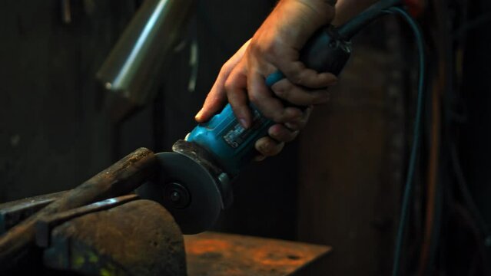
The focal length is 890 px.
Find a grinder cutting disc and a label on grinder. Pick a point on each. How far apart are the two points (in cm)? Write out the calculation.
Grinder cutting disc: at (185, 192), depth ≈ 108.1 cm
Label on grinder: at (240, 132), depth ≈ 115.9 cm
Gap in the image plane ≈ 10.0 cm
Depth gap = 115.9 − 108.1 = 7.8 cm
Total distance = √(gap in the image plane² + depth gap²) = √(10.0² + 7.8²) = 12.7 cm
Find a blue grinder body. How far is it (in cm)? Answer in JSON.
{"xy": [242, 139], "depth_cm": 116.2}
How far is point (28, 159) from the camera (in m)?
1.495
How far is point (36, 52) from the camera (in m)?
1.491
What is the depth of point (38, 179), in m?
1.518
